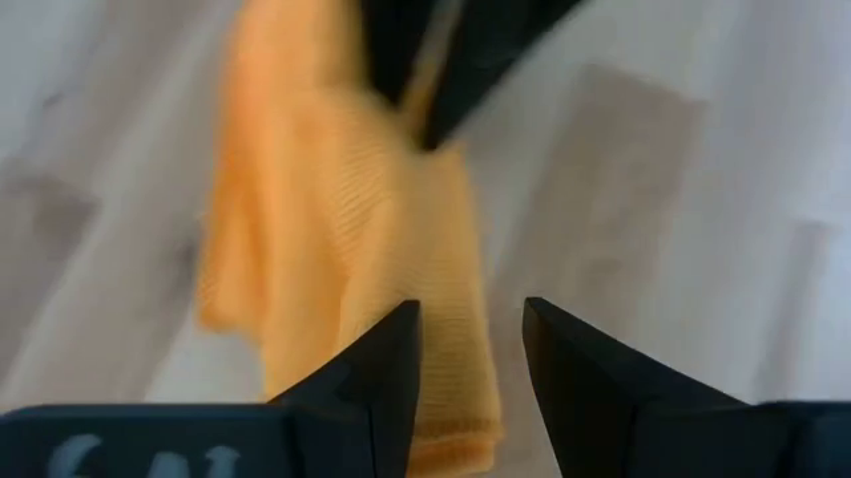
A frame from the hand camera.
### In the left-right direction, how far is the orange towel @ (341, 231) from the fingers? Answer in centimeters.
3.6 cm to the left

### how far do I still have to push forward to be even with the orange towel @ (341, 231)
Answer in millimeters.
21 mm

